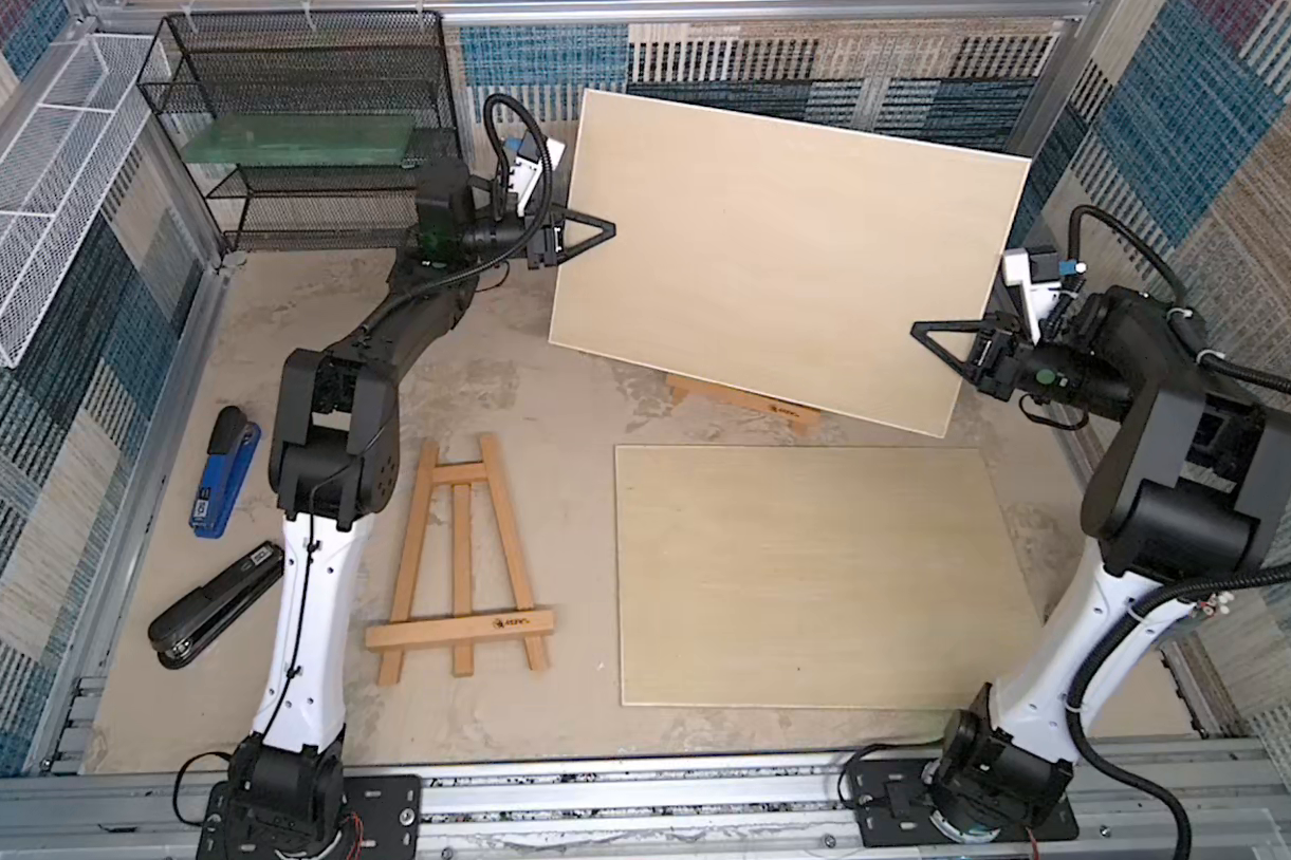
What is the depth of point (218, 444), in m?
0.954
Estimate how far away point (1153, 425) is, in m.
0.547
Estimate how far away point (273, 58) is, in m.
1.031
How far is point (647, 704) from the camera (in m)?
0.810
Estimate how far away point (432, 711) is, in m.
0.816
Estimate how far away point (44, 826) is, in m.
0.784
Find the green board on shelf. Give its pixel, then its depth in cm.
(231, 137), 100.3 cm
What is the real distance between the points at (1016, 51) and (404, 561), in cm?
99.4
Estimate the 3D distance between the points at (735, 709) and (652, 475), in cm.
27.2
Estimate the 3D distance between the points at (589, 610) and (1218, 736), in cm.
66.9
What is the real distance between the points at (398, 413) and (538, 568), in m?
0.336
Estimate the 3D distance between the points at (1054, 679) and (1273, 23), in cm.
63.1
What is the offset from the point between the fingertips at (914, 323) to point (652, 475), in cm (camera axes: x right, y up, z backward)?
-25.8, -18.8, -14.0
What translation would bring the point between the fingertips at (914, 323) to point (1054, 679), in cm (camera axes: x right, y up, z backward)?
1.3, -27.1, 22.1
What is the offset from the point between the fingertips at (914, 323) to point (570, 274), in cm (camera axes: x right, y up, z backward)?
-35.9, 5.7, -10.0
